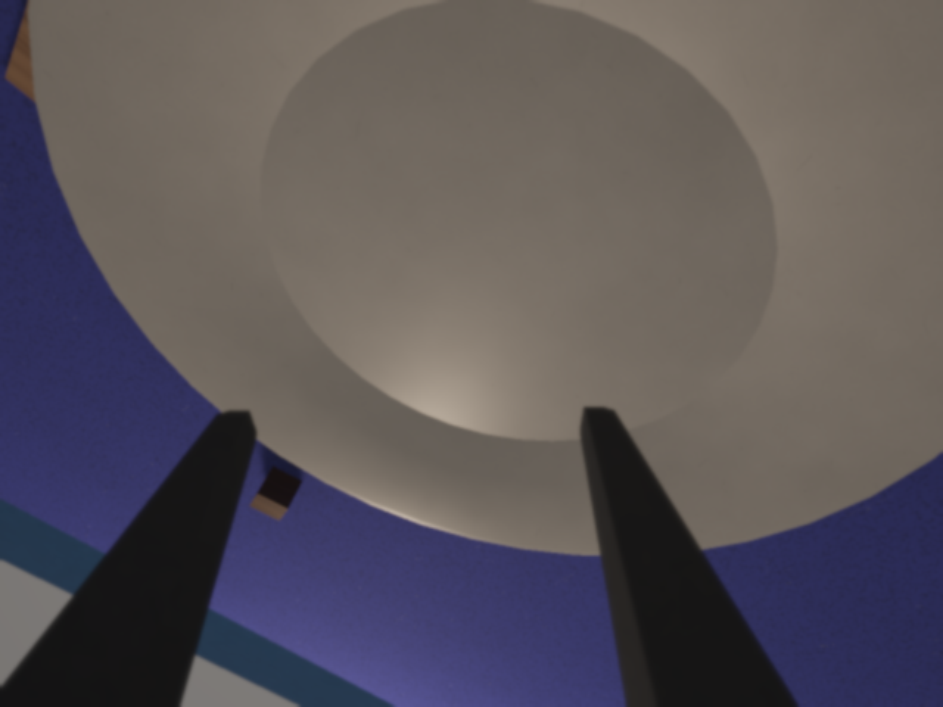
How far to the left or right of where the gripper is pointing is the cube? left: 86 mm
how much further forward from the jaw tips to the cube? around 98 mm
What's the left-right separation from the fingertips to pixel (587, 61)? right: 38 mm
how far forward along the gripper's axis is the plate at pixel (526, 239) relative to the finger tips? around 66 mm
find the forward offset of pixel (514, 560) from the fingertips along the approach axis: around 81 mm
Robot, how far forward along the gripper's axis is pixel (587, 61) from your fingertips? around 60 mm
